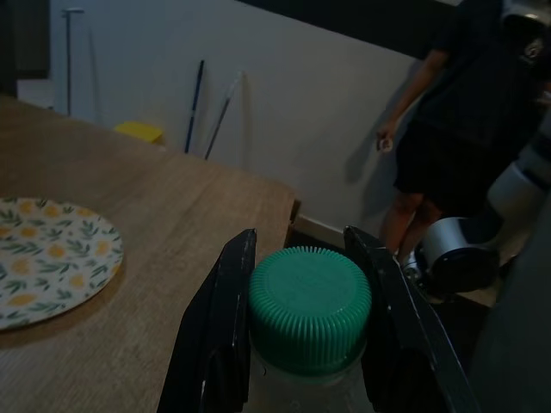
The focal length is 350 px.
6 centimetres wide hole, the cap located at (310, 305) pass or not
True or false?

True.

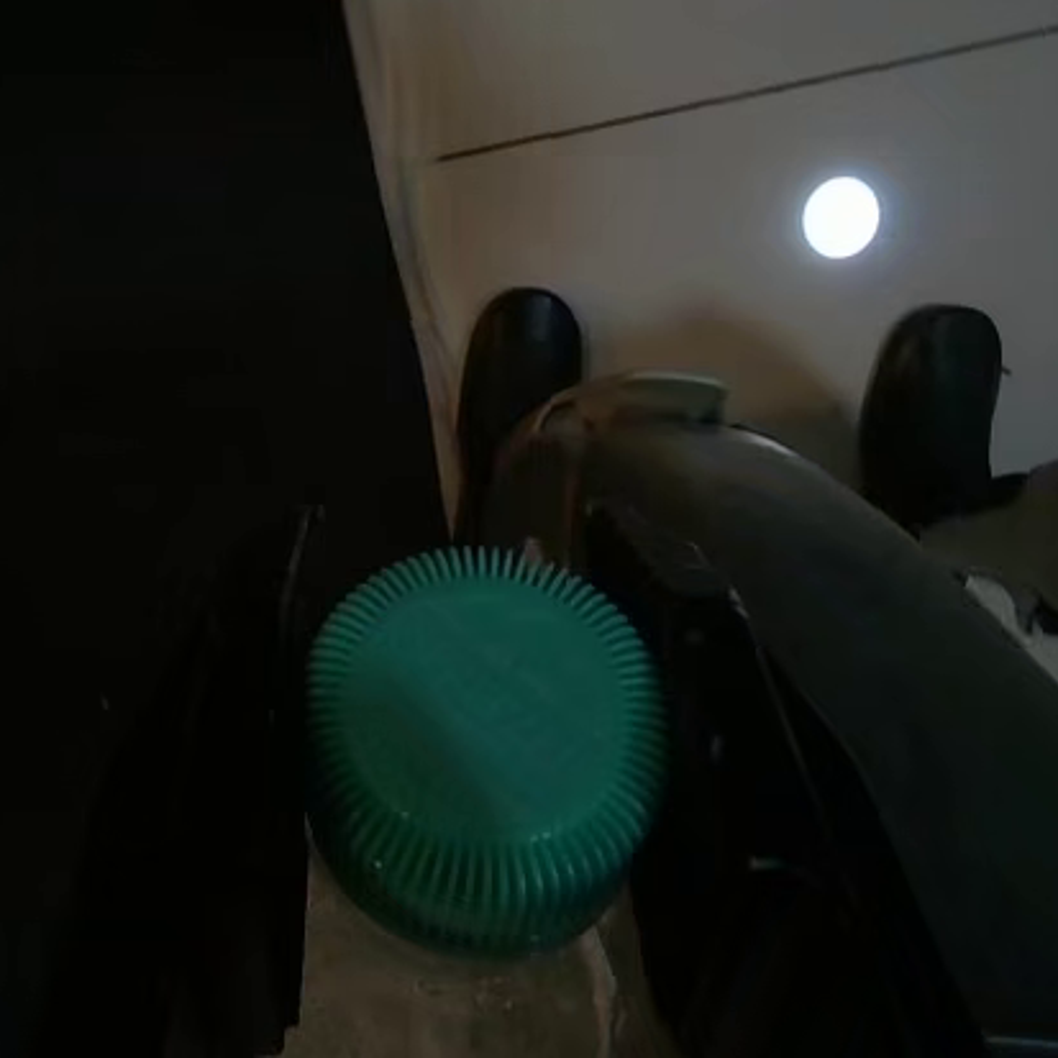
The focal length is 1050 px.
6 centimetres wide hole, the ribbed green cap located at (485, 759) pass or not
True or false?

True.

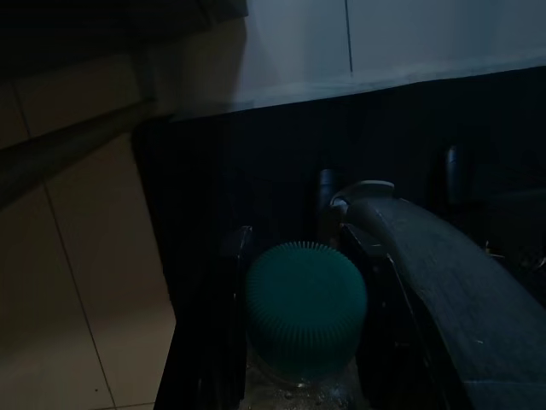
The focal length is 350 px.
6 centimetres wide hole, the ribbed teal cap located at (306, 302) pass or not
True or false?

True.

